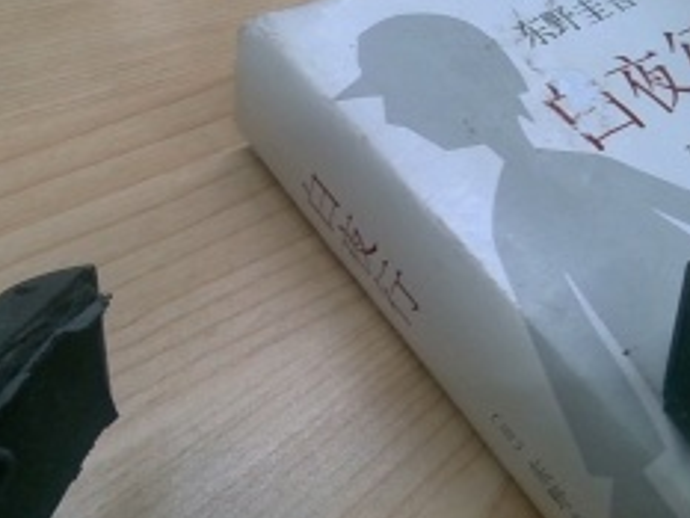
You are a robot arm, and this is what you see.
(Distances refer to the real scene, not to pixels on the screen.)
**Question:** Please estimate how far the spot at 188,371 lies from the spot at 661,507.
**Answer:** approx. 8.9 cm

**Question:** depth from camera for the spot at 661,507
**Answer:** approx. 9.3 cm

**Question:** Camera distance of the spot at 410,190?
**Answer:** approx. 12.1 cm

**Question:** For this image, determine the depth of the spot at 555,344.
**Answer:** approx. 10.8 cm

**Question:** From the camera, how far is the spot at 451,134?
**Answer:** approx. 12.9 cm

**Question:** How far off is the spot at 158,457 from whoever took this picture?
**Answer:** approx. 12.3 cm

